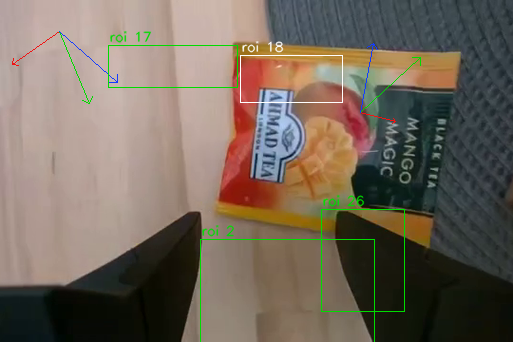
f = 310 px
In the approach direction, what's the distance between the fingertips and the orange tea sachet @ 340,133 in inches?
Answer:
Still 0.4 inches.
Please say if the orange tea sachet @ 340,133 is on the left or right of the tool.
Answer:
Right, no doubt.
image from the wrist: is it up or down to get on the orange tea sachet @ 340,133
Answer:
Move the hand up.
